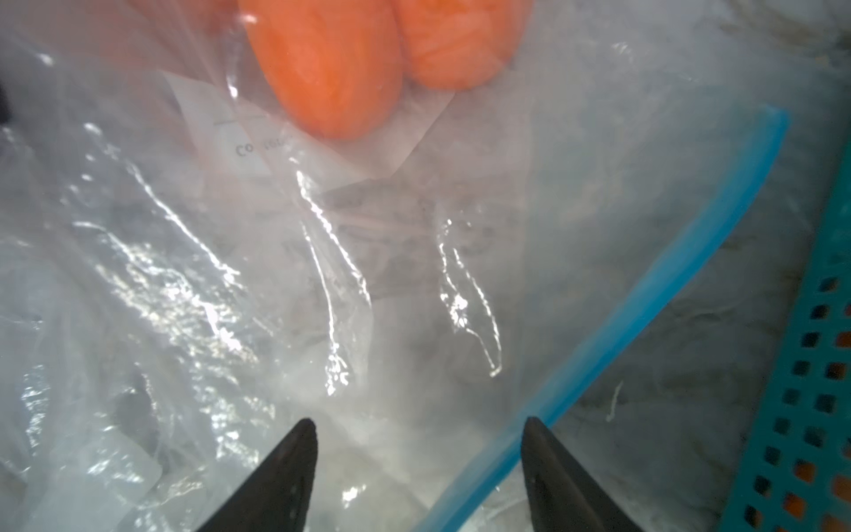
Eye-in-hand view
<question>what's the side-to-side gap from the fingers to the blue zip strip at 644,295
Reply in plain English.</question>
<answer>10.5 cm to the right to line up with the blue zip strip at 644,295.</answer>
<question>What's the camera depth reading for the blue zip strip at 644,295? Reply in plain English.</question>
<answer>The camera is 14.0 cm from the blue zip strip at 644,295.</answer>
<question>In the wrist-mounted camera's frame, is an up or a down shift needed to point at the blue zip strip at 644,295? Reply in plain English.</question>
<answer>Up from the camera's view.</answer>
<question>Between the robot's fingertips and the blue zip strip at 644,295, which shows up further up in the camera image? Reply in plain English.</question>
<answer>In the camera image, the blue zip strip at 644,295 appears further up.</answer>
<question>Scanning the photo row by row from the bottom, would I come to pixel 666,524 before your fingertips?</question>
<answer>Yes.</answer>
